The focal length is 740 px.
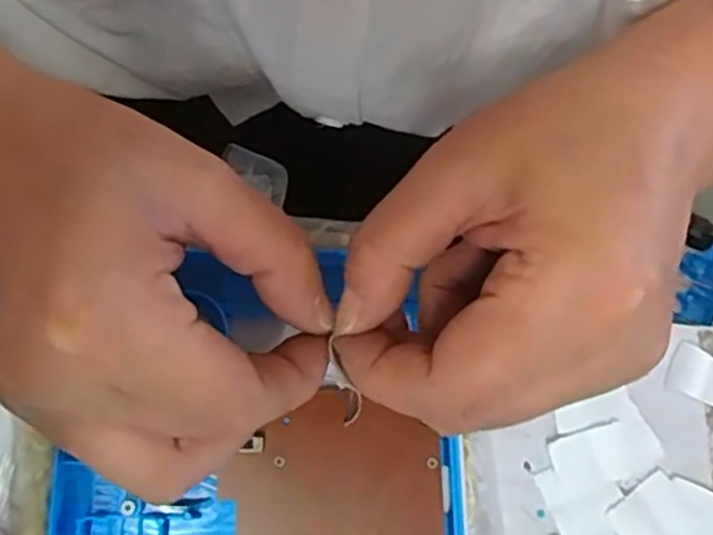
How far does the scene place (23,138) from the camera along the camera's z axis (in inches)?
6.69

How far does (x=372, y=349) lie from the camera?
0.657ft

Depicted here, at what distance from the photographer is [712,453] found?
0.996ft

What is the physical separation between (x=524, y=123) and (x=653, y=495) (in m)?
0.17

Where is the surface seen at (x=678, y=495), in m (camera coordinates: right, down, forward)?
(0.118, 0.085, 0.296)

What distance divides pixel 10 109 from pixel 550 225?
13.5 centimetres

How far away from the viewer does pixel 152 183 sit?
0.576ft

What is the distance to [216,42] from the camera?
10.79 inches

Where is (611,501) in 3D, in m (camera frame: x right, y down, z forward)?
(0.094, 0.087, 0.293)

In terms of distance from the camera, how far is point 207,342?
0.17 m

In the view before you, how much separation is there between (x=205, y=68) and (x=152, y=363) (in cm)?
16.9

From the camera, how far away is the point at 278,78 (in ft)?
0.84

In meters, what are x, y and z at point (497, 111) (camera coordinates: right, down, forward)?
(0.038, -0.043, 0.210)

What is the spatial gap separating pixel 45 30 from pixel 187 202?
0.615 feet

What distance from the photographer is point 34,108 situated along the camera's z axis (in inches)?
6.90

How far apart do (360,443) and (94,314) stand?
12.3cm

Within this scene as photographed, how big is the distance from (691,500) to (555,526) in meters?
0.05

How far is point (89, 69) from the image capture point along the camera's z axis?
32.7 centimetres
